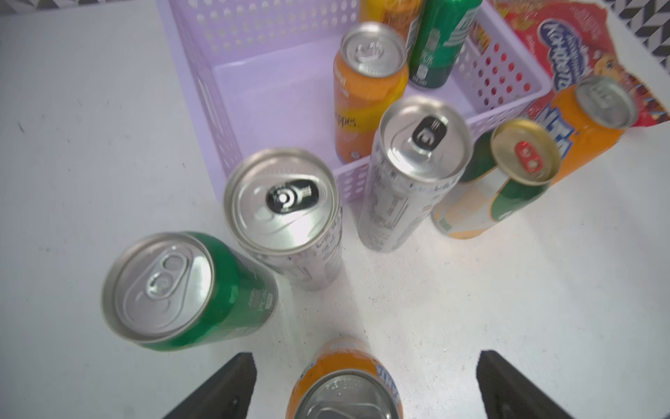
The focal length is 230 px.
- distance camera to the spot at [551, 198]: 0.303 m
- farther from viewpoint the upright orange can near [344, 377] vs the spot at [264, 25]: the spot at [264, 25]
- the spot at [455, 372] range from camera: 0.230 m
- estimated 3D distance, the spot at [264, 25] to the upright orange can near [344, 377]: 0.375 m
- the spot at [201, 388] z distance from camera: 0.069 m
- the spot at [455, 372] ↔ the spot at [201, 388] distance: 0.233 m
